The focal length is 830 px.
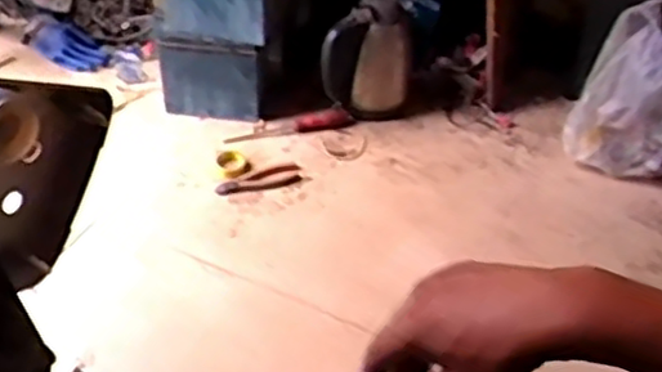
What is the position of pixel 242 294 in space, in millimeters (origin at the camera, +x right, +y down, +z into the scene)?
(-138, 169, 1304)

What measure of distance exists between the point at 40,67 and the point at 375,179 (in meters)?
0.725

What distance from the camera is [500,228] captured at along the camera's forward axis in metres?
1.485

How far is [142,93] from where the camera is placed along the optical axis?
1672 millimetres

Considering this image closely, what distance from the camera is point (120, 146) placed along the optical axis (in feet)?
4.936

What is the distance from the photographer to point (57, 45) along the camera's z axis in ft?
5.763

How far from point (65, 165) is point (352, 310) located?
0.700 m

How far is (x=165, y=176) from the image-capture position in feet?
4.855

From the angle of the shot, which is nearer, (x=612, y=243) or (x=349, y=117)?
(x=612, y=243)

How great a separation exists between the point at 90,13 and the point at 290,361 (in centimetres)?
96.4

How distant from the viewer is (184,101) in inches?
63.95

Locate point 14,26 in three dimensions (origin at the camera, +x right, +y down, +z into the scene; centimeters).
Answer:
(-66.0, -33.3, 178.1)

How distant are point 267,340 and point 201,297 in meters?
0.128

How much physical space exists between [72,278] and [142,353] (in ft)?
0.580

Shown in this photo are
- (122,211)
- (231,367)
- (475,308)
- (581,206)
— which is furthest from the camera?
(581,206)

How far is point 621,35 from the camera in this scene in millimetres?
1599

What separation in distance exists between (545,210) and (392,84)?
392 millimetres

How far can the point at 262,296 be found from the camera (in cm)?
130.1

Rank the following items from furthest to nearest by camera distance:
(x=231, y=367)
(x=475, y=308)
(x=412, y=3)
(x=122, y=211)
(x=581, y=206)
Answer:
(x=412, y=3), (x=581, y=206), (x=122, y=211), (x=231, y=367), (x=475, y=308)

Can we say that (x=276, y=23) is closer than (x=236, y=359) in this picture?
No

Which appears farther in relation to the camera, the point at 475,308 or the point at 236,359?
the point at 236,359

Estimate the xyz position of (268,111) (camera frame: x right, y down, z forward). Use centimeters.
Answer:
(-13.5, -16.2, 182.1)

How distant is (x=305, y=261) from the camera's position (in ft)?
4.491
